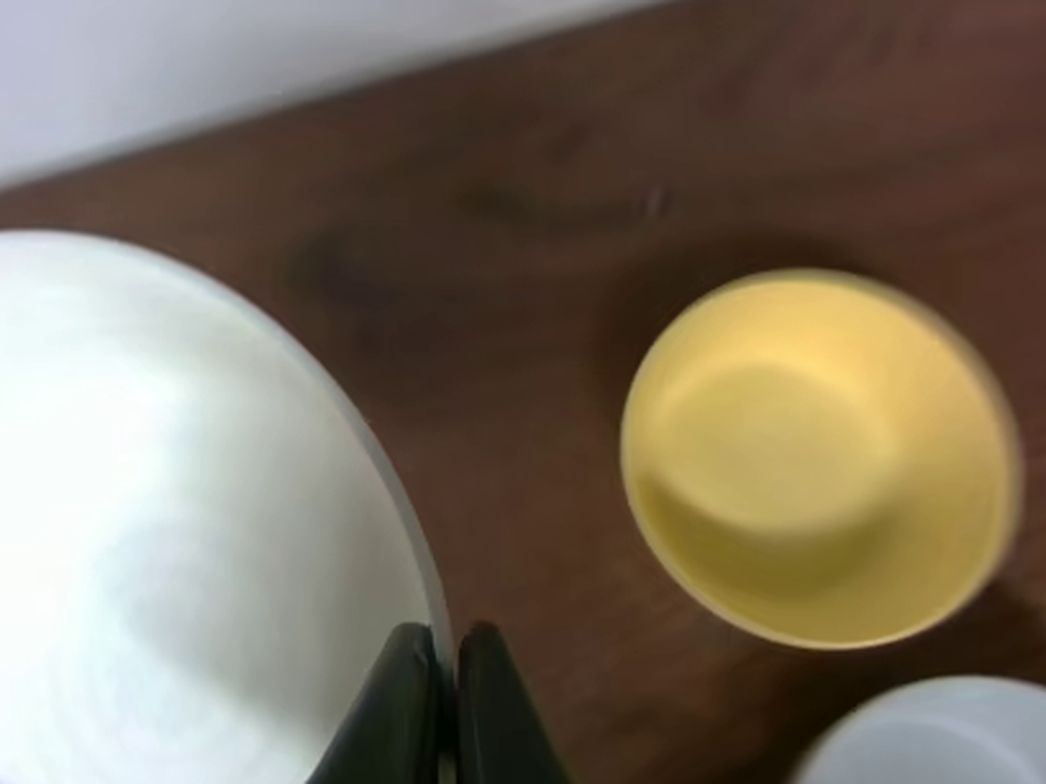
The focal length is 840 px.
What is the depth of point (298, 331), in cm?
33.9
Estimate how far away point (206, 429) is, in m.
0.132
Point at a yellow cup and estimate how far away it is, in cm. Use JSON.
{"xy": [824, 454], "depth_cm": 30.6}
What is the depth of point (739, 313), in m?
0.292
